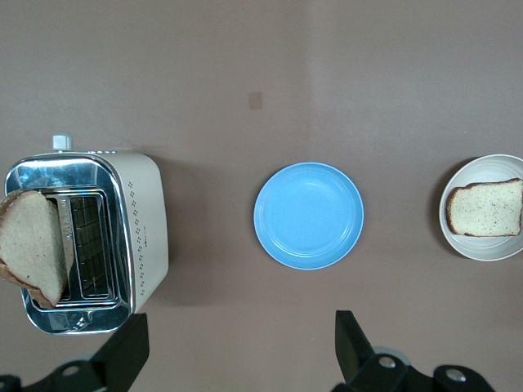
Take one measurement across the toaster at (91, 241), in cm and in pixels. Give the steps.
Real size ≈ 24.7 cm
Edges: (78, 152), (105, 332)
Apparent size = √((105 − 78)² + (332 − 152)²) = 182 px
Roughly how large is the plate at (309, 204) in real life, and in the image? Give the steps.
Real size ≈ 19.8 cm
Edges: (254, 216), (363, 216)
Apparent size = 363 − 254 = 109 px
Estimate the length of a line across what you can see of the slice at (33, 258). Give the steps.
Real size ≈ 13.4 cm
Edges: (33, 191), (33, 298)
Apparent size = 298 − 191 = 107 px
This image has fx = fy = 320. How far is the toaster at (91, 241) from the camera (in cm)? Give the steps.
Distance from the camera = focal length × real size / apparent size = 320 × 24.7 / 182 = 43.4 cm
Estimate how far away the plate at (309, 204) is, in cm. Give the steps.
Distance from the camera = focal length × real size / apparent size = 320 × 19.8 / 109 = 58.1 cm
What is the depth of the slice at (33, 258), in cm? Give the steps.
Distance from the camera = focal length × real size / apparent size = 320 × 13.4 / 107 = 40.1 cm
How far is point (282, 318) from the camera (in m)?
0.62
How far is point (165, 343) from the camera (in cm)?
63.1
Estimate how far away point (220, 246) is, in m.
0.60
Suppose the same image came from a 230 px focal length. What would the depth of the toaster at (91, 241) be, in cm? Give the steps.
Distance from the camera = focal length × real size / apparent size = 230 × 24.7 / 182 = 31.2 cm
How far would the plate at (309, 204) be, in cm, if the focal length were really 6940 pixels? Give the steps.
Distance from the camera = focal length × real size / apparent size = 6940 × 19.8 / 109 = 1260.7 cm
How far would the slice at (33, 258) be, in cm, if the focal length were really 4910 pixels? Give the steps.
Distance from the camera = focal length × real size / apparent size = 4910 × 13.4 / 107 = 614.9 cm
